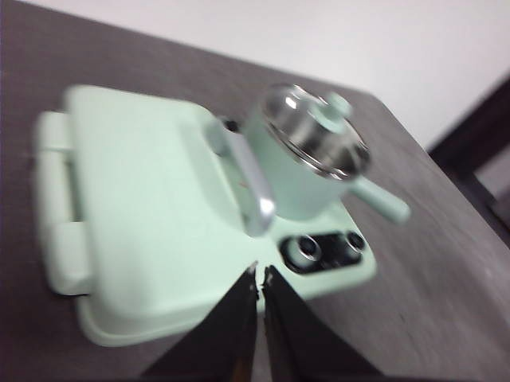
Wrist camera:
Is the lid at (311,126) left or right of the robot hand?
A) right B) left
A)
